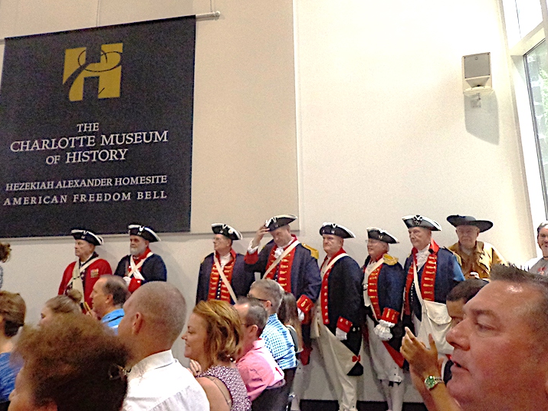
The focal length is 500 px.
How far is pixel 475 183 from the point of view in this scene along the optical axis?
5650 mm

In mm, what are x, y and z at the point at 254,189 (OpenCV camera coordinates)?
(-229, -197, 5988)

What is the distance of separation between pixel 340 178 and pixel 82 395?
5084mm

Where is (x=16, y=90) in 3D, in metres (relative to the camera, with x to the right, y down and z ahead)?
(-3.52, -1.57, 6.86)

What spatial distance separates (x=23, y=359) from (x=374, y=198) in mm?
5014

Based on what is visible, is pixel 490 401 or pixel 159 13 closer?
pixel 490 401

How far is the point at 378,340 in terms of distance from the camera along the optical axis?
5028mm

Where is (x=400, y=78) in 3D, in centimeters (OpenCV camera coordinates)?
(153, -153, 606)

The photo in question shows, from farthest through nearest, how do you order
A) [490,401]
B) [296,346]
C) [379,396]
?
[379,396] → [296,346] → [490,401]

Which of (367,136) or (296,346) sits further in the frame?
(367,136)

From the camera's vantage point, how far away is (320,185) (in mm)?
5950

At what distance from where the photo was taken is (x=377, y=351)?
5.06 metres

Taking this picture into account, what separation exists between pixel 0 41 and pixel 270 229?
16.5 feet

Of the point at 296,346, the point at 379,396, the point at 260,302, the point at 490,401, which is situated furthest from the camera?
the point at 379,396

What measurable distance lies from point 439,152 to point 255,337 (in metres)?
4.01

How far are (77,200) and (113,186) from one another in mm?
514

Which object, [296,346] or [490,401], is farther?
[296,346]

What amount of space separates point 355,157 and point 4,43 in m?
5.25

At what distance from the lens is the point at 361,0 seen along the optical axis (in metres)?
6.40

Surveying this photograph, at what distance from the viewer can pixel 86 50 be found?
6.83 meters

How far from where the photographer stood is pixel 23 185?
655 cm

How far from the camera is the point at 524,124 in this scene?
5.61 meters

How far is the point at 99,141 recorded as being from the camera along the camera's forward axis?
6522mm
